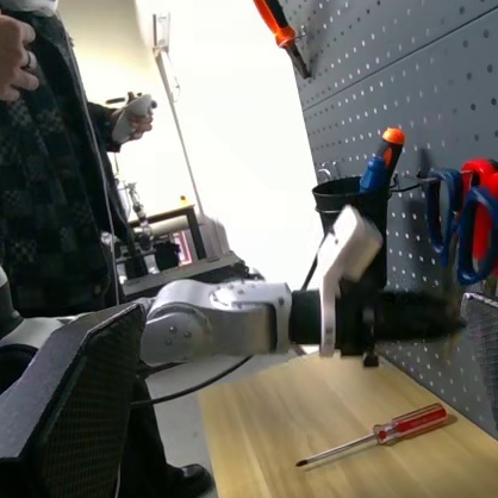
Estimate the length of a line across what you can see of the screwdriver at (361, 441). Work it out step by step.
Actual span: about 18.0 cm
Edge pixels: (297, 465), (446, 411)
Span in the image = sqrt((446 - 297)^2 + (465 - 411)^2) = 158 px
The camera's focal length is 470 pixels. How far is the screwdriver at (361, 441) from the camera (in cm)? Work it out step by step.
Distance = focal length * actual span / span in the image = 470 * 18.0 / 158 = 53.5 cm
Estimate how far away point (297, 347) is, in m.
0.399
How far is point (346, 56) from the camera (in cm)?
54.7
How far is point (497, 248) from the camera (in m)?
0.336
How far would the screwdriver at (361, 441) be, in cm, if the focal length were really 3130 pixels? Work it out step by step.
Distance = focal length * actual span / span in the image = 3130 * 18.0 / 158 = 356.6 cm
